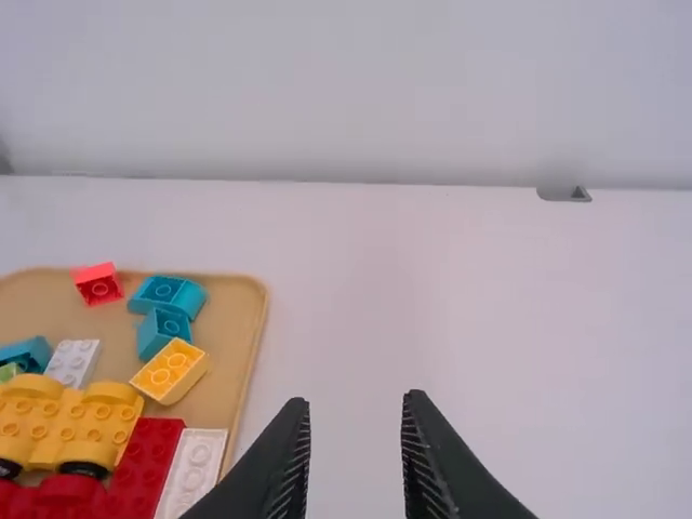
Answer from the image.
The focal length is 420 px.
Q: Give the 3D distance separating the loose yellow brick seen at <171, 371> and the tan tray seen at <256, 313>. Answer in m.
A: 0.092 m
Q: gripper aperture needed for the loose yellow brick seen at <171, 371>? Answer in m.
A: 0.048 m
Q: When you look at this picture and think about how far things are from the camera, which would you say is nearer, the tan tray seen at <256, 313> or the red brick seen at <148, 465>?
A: the red brick
